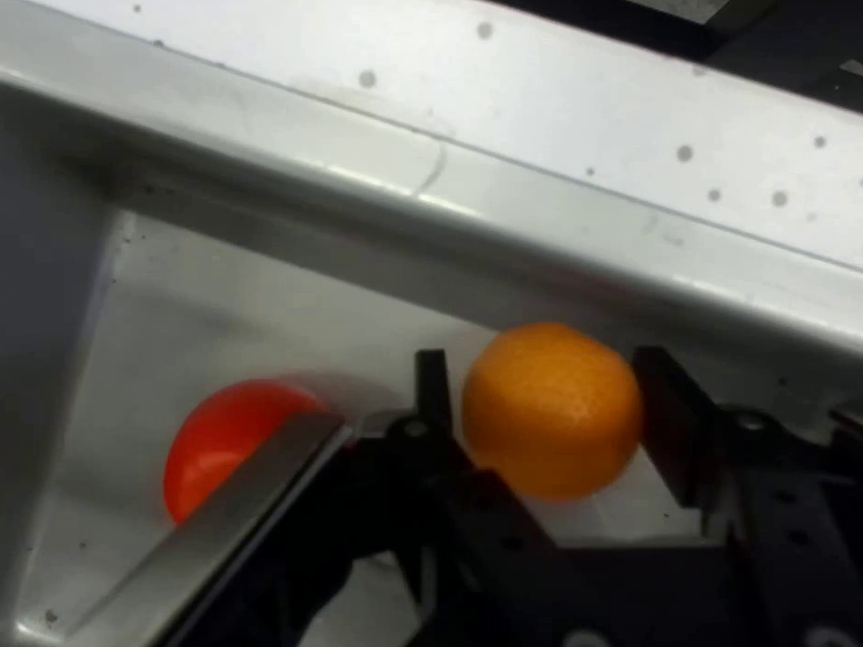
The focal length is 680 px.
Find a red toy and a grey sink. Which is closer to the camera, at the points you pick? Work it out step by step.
Red toy: at (232, 439), depth ~ 15.7 cm
Grey sink: at (359, 171), depth ~ 11.9 cm
Compare the depths: 11.9 < 15.7
Answer: grey sink
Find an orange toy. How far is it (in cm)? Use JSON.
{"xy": [553, 416], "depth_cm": 14.8}
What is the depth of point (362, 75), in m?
0.121
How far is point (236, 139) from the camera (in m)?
0.120
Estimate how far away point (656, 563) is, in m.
0.093
